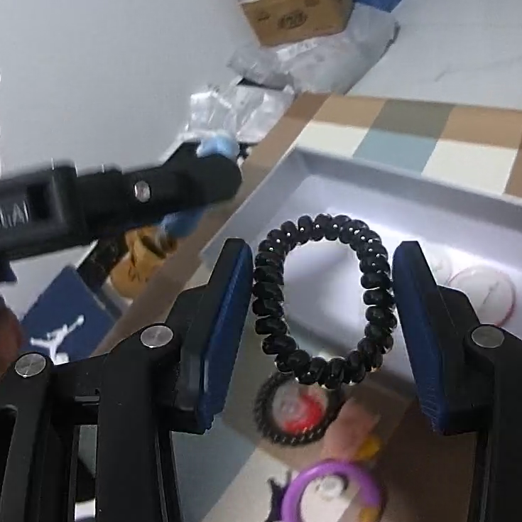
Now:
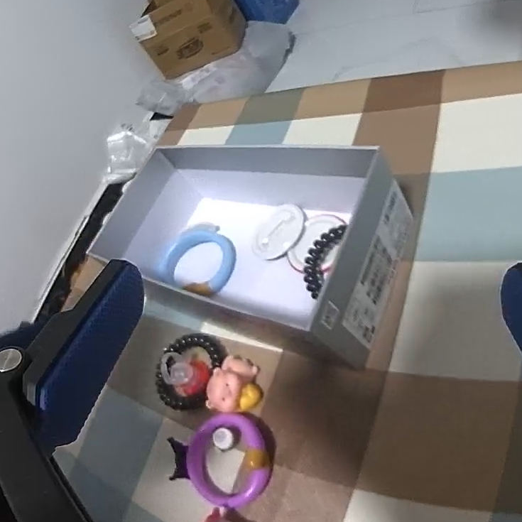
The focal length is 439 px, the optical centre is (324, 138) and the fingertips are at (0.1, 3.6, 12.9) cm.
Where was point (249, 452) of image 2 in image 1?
[360, 506]
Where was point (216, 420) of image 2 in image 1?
[326, 466]
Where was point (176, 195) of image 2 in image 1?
[306, 199]
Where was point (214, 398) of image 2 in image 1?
[326, 440]
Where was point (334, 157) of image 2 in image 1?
[513, 211]
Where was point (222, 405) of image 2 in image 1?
[335, 450]
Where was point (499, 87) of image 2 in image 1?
out of view
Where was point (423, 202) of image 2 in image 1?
out of view
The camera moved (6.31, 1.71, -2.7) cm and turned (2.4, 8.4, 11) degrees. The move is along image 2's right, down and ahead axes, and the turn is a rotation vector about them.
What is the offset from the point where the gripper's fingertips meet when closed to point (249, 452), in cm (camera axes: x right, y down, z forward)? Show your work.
In image 1: (360, 506)
Lens distortion: too large to triangulate
Depth ≈ 16.2 cm
Right of the camera ≈ -3.4 cm
Down from the camera ≈ 14.5 cm
Offset = (right, down, depth) - fingertips = (-3.4, 14.5, 16.2) - (0.1, 3.6, 12.9) = (-3.5, 10.9, 3.3) cm
Between the fingers? no
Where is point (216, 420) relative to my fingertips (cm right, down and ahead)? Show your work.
In image 1: (326, 466)
Lens distortion: too large to triangulate
Depth ≈ 18.5 cm
Right of the camera ≈ -5.5 cm
Down from the camera ≈ 14.4 cm
Offset = (right, down, depth) - fingertips = (-5.5, 14.4, 18.5) - (0.1, 3.6, 12.9) = (-5.6, 10.8, 5.6) cm
Between the fingers? no
